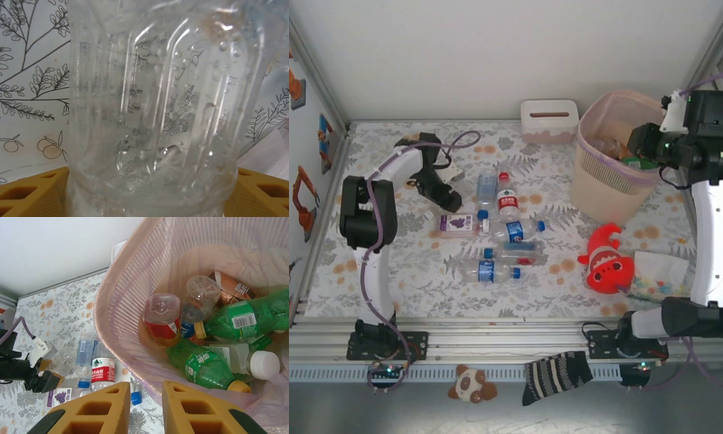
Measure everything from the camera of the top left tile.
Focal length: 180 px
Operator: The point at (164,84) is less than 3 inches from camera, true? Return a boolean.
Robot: false
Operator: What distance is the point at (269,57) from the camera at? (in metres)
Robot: Measured from the camera, the point at (269,57) is 0.105 metres away.
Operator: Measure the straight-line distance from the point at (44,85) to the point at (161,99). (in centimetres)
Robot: The Euclidean distance from the point at (44,85) to the point at (161,99) measures 6.2 centimetres.
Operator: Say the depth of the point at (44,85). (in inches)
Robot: From the lens, the point at (44,85) is about 3.5 inches away.
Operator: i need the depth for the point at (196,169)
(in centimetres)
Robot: Relative to the camera, the point at (196,169) sits at a depth of 11.3 centimetres.
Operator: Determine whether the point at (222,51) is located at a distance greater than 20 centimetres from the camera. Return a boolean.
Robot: false
